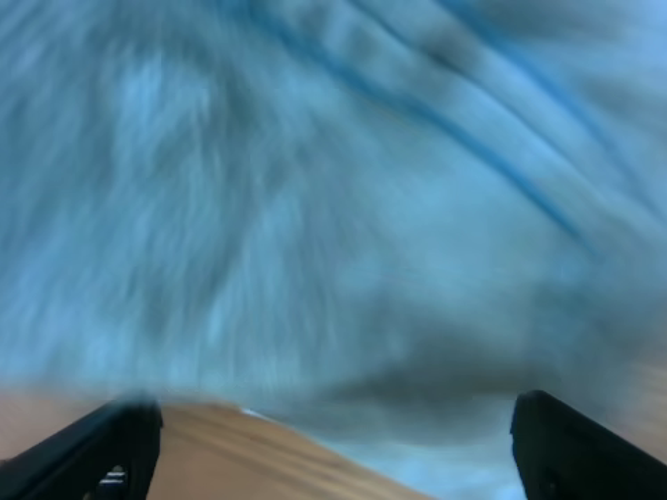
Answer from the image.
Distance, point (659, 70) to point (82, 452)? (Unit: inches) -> about 16.2 inches
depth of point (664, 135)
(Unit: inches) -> about 12.9 inches
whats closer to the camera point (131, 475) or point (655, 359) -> point (131, 475)
